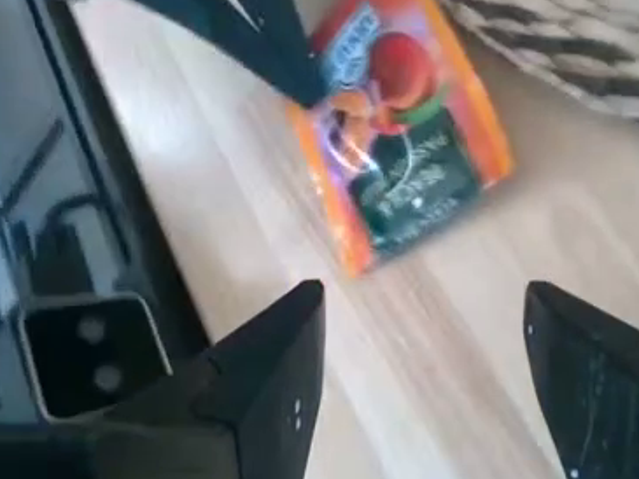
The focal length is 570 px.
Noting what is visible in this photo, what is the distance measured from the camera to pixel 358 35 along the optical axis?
0.154m

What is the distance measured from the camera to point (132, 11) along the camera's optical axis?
0.791 feet

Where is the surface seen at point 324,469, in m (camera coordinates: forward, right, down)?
(0.170, 0.002, 0.067)

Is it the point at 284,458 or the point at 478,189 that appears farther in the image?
the point at 478,189

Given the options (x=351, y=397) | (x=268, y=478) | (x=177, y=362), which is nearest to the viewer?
(x=268, y=478)

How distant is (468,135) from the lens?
13.4 centimetres

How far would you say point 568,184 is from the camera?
0.123 meters

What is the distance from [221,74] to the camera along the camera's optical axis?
0.204 m

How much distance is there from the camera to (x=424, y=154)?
0.143 metres

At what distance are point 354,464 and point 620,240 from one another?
96mm

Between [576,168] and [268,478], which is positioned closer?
[268,478]

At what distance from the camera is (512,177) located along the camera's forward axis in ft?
0.435

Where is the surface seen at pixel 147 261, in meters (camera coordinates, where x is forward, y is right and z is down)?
(0.223, -0.064, 0.008)

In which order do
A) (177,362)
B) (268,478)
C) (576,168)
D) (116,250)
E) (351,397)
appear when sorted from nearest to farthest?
(268,478)
(576,168)
(351,397)
(177,362)
(116,250)

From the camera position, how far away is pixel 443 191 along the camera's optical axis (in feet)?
0.459

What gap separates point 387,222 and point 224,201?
0.236ft

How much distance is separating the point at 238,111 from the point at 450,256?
95 millimetres

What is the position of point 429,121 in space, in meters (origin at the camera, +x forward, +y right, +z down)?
(0.141, 0.028, -0.030)

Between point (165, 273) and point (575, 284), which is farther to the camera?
point (165, 273)

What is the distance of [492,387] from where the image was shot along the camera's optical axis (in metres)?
0.136

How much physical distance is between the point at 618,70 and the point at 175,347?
16.5 cm

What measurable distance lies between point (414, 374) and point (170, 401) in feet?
0.322
